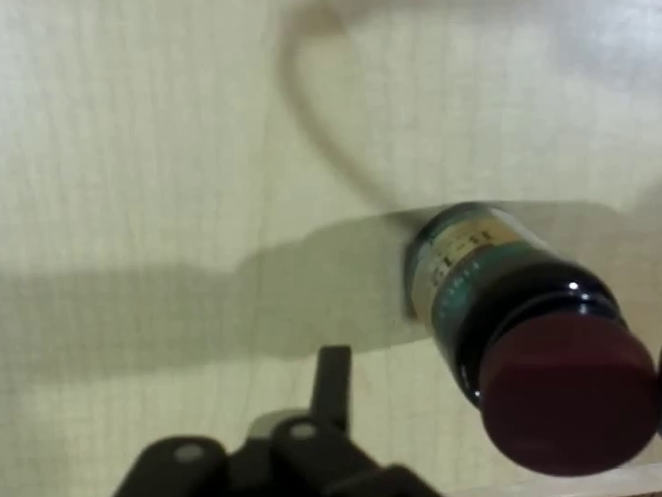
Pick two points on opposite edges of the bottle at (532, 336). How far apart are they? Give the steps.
Real size ≈ 4.5 cm
Opposite edges: (457, 382), (610, 290)
Apparent size = √((610 − 457)² + (382 − 290)²) = 179 px
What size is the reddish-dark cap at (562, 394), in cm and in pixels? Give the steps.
Real size ≈ 3.9 cm
Opposite edges: (481, 394), (657, 394)
Apparent size = 657 − 481 = 176 px
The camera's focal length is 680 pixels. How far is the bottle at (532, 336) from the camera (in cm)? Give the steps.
Distance = focal length × real size / apparent size = 680 × 4.5 / 179 = 17.1 cm
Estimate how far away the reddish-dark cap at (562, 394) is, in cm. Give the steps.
Distance = focal length × real size / apparent size = 680 × 3.9 / 176 = 15.1 cm
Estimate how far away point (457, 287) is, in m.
0.186
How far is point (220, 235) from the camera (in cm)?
22.2
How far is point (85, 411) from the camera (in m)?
0.237
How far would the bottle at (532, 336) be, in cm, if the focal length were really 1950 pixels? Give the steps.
Distance = focal length × real size / apparent size = 1950 × 4.5 / 179 = 49.0 cm
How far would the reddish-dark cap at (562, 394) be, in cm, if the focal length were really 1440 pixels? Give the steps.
Distance = focal length × real size / apparent size = 1440 × 3.9 / 176 = 31.9 cm
